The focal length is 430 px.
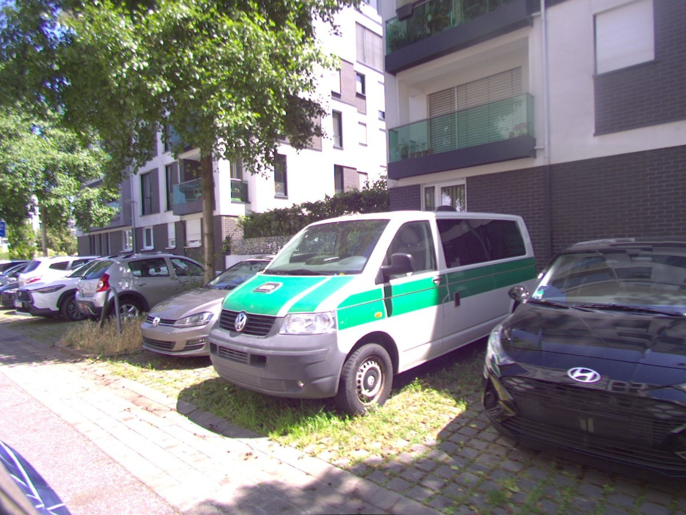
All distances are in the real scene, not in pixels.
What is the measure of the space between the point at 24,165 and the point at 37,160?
20.4 inches

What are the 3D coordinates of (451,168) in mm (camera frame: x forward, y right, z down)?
(10576, 2729, -2155)

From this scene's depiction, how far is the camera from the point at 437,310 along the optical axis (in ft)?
15.1

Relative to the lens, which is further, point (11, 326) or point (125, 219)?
point (125, 219)

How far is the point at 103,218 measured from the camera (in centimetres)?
1819

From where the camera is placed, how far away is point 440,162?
1055 centimetres

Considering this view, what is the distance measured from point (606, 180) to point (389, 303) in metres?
7.04

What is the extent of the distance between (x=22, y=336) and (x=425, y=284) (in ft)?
30.6

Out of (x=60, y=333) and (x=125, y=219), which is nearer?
(x=60, y=333)

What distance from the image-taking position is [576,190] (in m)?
9.20

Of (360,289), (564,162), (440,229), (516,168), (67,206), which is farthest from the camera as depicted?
(67,206)

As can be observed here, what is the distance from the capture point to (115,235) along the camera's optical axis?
88.0 ft

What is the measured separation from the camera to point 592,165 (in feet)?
29.1

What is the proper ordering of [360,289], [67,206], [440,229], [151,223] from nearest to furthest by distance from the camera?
1. [360,289]
2. [440,229]
3. [67,206]
4. [151,223]

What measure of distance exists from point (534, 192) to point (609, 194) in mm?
1454

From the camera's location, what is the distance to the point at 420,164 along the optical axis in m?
11.0

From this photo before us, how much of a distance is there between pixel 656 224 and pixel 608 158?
1.60 m

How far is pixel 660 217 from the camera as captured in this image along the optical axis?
7.82m

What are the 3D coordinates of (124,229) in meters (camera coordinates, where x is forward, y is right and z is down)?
(25.70, -12.81, -1.59)

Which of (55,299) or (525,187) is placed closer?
(525,187)

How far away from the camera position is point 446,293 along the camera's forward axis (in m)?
4.69

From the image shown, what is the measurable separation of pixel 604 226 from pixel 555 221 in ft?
3.17

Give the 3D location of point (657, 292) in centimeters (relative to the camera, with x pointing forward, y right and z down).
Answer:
(385, 292, 32)
